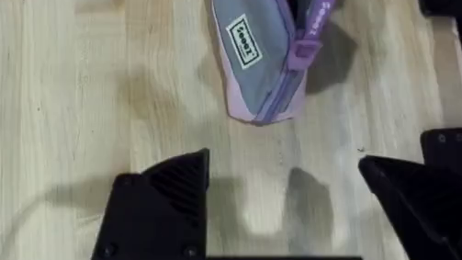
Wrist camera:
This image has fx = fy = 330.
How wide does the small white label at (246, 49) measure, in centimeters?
2

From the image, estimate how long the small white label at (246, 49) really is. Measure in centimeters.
4

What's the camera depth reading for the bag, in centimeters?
25

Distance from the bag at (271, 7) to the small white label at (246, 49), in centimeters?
4

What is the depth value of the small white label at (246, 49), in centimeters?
27

